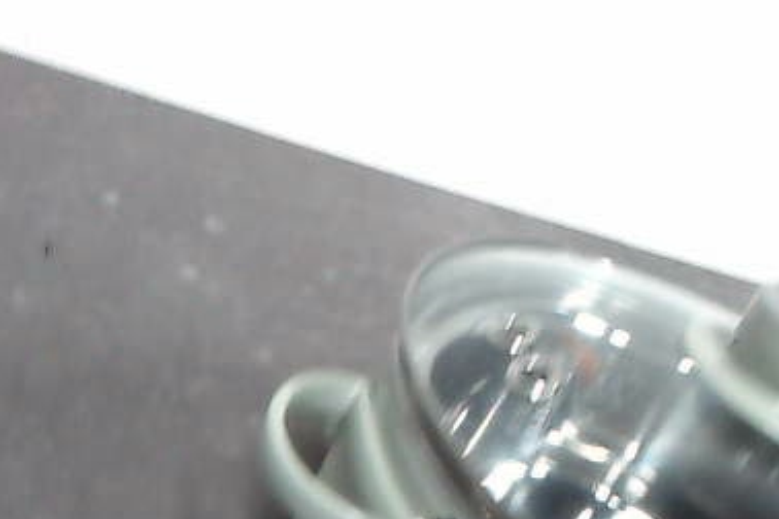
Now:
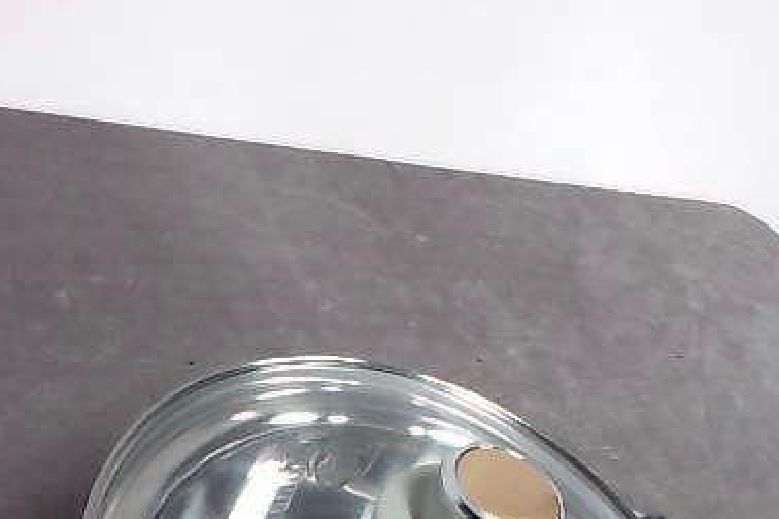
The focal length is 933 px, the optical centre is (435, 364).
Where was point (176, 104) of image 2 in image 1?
[442, 154]
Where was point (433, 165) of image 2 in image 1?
[667, 253]
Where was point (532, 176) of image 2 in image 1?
[764, 281]
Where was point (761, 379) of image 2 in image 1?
out of view
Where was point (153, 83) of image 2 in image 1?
[426, 131]
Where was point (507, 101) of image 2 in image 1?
[750, 199]
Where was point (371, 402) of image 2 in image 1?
[651, 324]
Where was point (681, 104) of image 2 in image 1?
out of view
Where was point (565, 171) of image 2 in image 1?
out of view
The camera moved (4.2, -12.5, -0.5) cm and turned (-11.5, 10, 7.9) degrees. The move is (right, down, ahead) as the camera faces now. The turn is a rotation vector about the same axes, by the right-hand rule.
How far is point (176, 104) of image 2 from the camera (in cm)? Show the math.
In image 1: (442, 154)
Lens distortion: small
With the camera's turn undone = (442, 154) rotated by (11.5, -10, -7.9) degrees = (227, -48)
Shift in y = -48 - 104 = -152 px
Pixels from centre = -48 - 364 = -412 px
Depth = (focal length × move down - pixels from centre × move ahead) / shift = (933 × (-12.5) - (-412) × (-0.5)) / (-152) = (-11662.5 - 206) / (-152) = -11868.5 / (-152) = 78.1 cm
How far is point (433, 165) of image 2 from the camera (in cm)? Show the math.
In image 1: (667, 253)
Lens distortion: small
With the camera's turn undone = (667, 253) rotated by (11.5, -10, -7.9) degrees = (476, 41)
Shift in y = 41 - 165 = -124 px
Pixels from centre = 41 - 364 = -323 px
Depth = (focal length × move down - pixels from centre × move ahead) / shift = (933 × (-12.5) - (-323) × (-0.5)) / (-124) = (-11662.5 - 161.5) / (-124) = -11824 / (-124) = 95.4 cm
